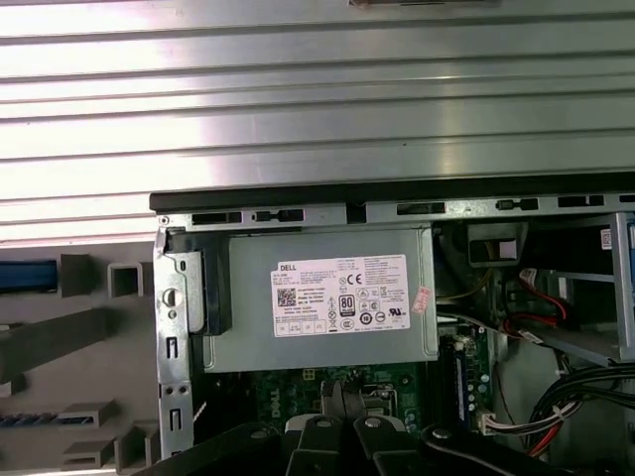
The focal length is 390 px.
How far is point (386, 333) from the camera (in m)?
0.223
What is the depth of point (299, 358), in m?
0.222
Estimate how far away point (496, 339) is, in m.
0.372
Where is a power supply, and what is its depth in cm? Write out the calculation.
Location: (317, 298)
Endpoints: (231, 303), (416, 292)
Size in pixels = √((416 − 231)² + (303 − 292)²) = 185 px
Real size ≈ 10.5 cm
Depth = focal length × real size ÷ size in pixels = 390 × 10.5 ÷ 185 = 22.1 cm
